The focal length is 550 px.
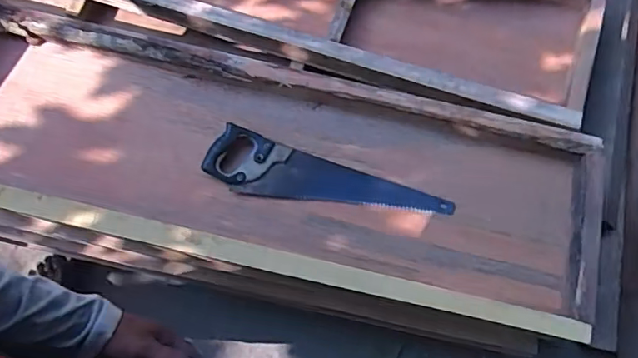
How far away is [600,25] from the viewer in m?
1.345

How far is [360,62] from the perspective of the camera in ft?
4.242

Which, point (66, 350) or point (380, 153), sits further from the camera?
point (380, 153)

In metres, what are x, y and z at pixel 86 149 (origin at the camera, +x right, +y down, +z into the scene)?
(-0.467, -0.059, 1.093)

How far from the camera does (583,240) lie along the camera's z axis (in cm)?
107.3

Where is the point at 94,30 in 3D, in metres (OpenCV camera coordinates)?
(-0.459, -0.304, 1.114)

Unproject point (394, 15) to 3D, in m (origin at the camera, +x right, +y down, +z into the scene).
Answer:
(0.192, -0.416, 1.385)

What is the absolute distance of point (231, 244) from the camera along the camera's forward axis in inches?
39.69

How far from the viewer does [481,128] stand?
109.7cm

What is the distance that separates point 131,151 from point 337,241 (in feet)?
1.478

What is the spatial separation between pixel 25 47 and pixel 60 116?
0.553 feet

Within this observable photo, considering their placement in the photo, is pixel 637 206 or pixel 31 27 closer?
pixel 31 27

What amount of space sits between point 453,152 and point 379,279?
305 millimetres

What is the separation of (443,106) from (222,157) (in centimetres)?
45.2

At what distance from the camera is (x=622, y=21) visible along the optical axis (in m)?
1.453

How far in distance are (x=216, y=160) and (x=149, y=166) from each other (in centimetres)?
13.7

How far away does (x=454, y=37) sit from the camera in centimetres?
138.5

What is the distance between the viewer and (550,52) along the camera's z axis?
135.0 cm

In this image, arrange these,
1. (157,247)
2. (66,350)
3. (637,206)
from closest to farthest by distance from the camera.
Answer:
(66,350) < (157,247) < (637,206)

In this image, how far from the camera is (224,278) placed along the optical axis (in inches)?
43.61

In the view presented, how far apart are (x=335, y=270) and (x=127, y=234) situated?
0.393m

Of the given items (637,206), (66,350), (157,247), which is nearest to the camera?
(66,350)

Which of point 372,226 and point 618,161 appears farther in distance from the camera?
point 618,161
